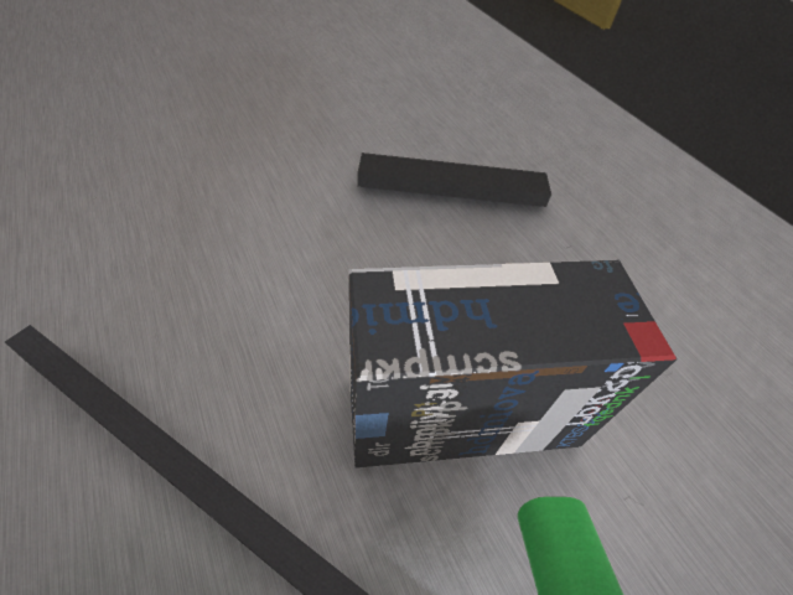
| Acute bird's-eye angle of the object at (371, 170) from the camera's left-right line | 4° |
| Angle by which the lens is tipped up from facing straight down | 39° |
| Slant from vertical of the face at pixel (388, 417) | 0° |
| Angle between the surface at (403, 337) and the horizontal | 0° |
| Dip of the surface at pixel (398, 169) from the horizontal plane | 0° |
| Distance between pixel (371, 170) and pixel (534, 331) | 14.6 centimetres |
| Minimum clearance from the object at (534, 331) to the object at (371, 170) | 9.5 centimetres |
